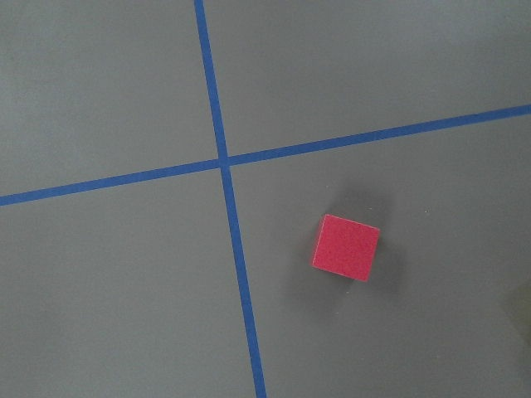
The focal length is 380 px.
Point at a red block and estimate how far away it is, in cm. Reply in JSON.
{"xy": [345, 244], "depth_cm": 34.8}
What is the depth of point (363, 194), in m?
0.402
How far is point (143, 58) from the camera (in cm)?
42.4
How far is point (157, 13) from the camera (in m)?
0.429
